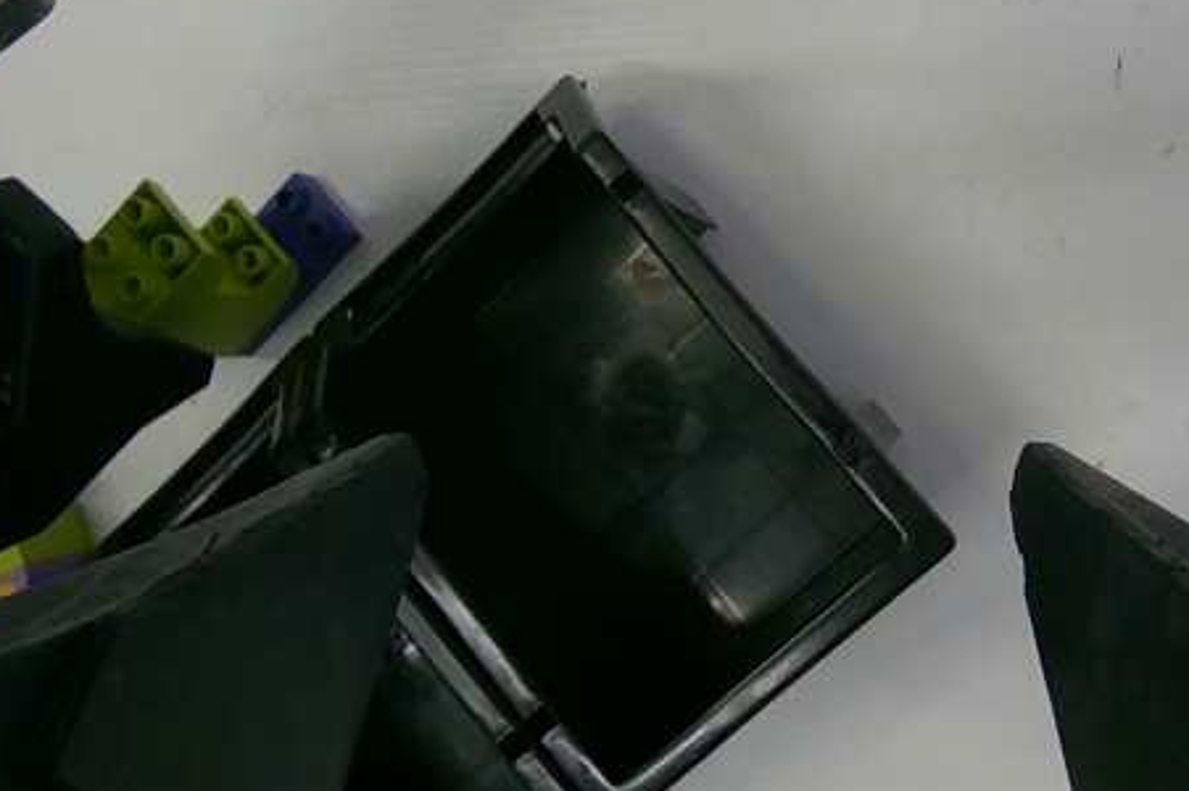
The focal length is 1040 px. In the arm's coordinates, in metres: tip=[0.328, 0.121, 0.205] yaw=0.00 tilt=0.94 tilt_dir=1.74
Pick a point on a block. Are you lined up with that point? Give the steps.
Block: pixel (204, 288)
Going straight down, the gripper lands at: (828, 430)
Offset right in the picture: about -0.197 m
Offset up in the picture: about 0.040 m
Picture right, in the arm's axes = (cos(yaw), sin(yaw)) = (cos(0.00), sin(0.00)) = (1.000, 0.000)
Picture up, in the arm's axes = (-sin(yaw), cos(yaw)) = (0.000, 1.000)
Move = offset right * picture right + offset up * picture up = -0.197 * (1.000, 0.000) + 0.040 * (0.000, 1.000) = (-0.197, 0.040) m
Goal = tip + move = (0.328, 0.121) + (-0.197, 0.040) = (0.131, 0.161) m
Distance to move = sqrt((-0.197)^2 + 0.040^2) = 0.201 m
Lined up (within 0.02 m)? 0.201 >= 0.02, so no
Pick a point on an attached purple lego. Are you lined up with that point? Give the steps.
Attached purple lego: pixel (309, 222)
Going straight down, the gripper lands at: (828, 430)
Offset right in the picture: about -0.188 m
Offset up in the picture: about 0.066 m
Picture right, in the arm's axes = (cos(yaw), sin(yaw)) = (cos(0.00), sin(0.00)) = (1.000, 0.000)
Picture up, in the arm's axes = (-sin(yaw), cos(yaw)) = (0.000, 1.000)
Move = offset right * picture right + offset up * picture up = -0.188 * (1.000, 0.000) + 0.066 * (0.000, 1.000) = (-0.188, 0.066) m
Goal = tip + move = (0.328, 0.121) + (-0.188, 0.066) = (0.140, 0.187) m
Distance to move = sqrt((-0.188)^2 + 0.066^2) = 0.199 m
Lined up (within 0.02 m)? 0.199 >= 0.02, so no
